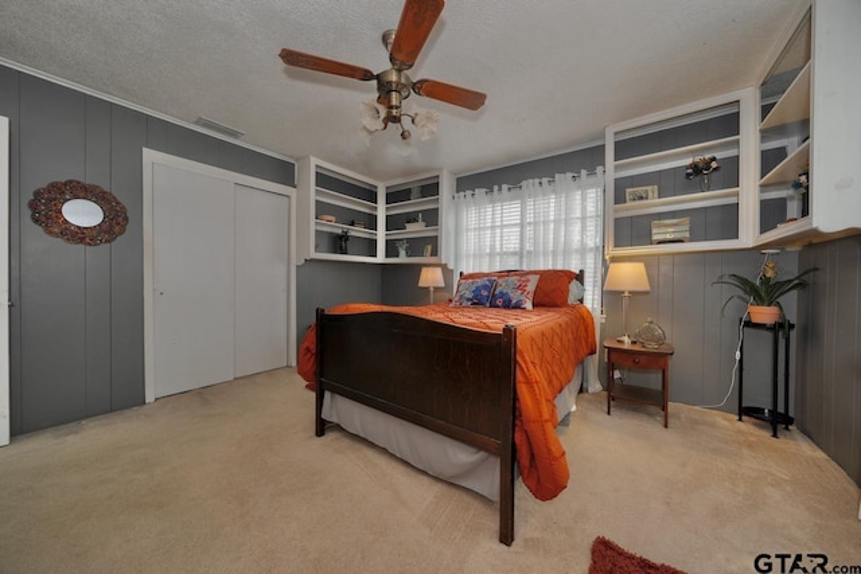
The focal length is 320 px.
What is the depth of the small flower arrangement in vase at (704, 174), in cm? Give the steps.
Edge pixels: (717, 158), (701, 189)
True span ≈ 28.2 cm
Span in pixels = √((717 - 701)² + (189 - 158)²) = 35 px
Depth = focal length × true span / span in pixels = 320 × 28.2 / 35 = 257.8 cm
